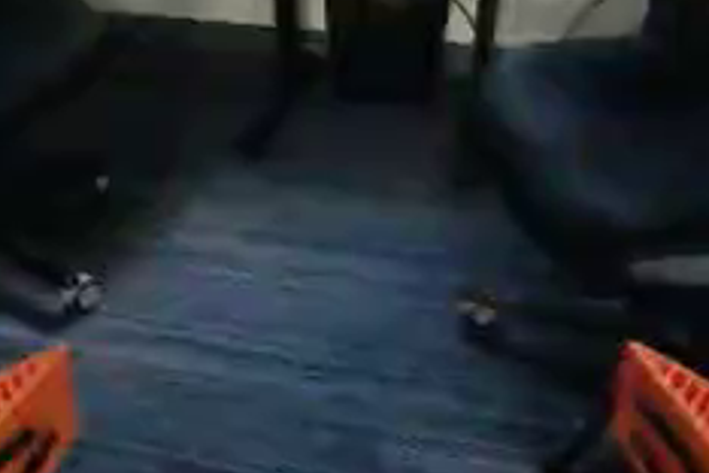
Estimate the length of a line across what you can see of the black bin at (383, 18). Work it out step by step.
Real size ≈ 30.0 cm
Endpoints: (328, 16), (443, 21)
Size in pixels = √((443 - 328)² + (21 - 16)²) = 115 px
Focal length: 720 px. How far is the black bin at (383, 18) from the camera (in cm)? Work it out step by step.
Distance = focal length × real size / size in pixels = 720 × 30.0 / 115 = 187.8 cm
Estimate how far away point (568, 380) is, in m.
1.249
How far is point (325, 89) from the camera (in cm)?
211.3
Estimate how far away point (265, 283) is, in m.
1.455
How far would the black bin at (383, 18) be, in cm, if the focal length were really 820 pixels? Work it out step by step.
Distance = focal length × real size / size in pixels = 820 × 30.0 / 115 = 213.9 cm
